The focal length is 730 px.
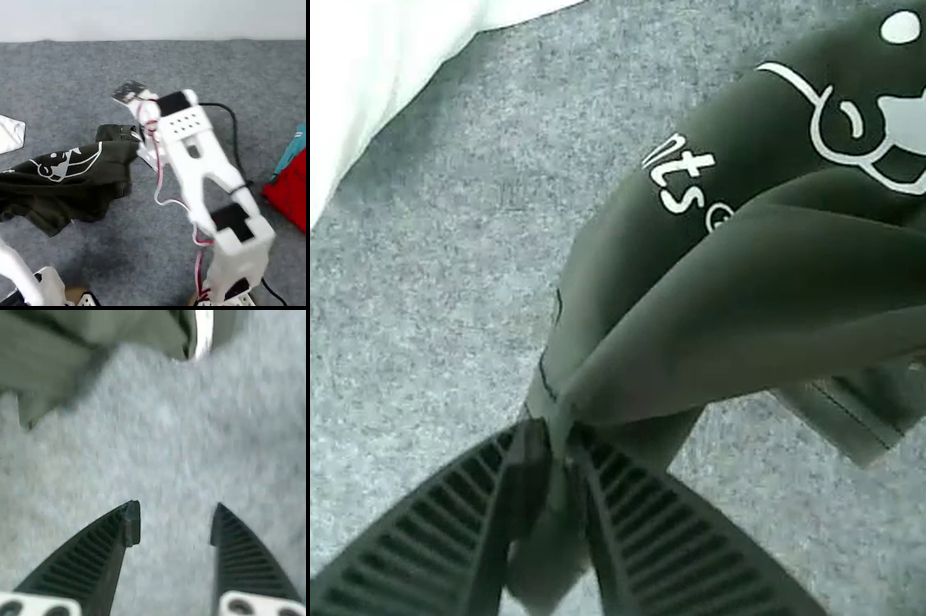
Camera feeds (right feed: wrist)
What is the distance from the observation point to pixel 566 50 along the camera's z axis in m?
0.22

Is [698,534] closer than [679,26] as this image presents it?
Yes

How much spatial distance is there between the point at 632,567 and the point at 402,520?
3.3 centimetres

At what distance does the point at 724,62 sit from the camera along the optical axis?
8.79 inches

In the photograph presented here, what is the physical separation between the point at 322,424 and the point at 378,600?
18.5 cm

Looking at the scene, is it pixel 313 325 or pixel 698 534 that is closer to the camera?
pixel 698 534

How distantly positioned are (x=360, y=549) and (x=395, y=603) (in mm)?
12

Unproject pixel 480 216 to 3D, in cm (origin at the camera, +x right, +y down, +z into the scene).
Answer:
(-4.4, -2.9, 23.2)

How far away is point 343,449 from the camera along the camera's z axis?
0.843ft

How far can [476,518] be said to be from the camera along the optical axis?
10.3 centimetres

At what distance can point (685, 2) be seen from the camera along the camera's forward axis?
22.2 cm

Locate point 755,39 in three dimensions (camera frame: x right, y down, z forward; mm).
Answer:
(41, -80, 222)

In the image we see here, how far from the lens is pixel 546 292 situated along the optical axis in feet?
0.79

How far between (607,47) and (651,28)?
15mm

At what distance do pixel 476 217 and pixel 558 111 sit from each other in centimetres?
4.2

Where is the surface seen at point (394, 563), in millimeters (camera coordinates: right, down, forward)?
(-29, 33, 93)

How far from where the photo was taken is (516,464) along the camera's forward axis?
0.381 ft

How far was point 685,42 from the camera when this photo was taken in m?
0.22

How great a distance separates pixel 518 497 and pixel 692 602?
37 millimetres

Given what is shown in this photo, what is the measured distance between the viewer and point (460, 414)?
0.25 metres

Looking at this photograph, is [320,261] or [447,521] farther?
[320,261]
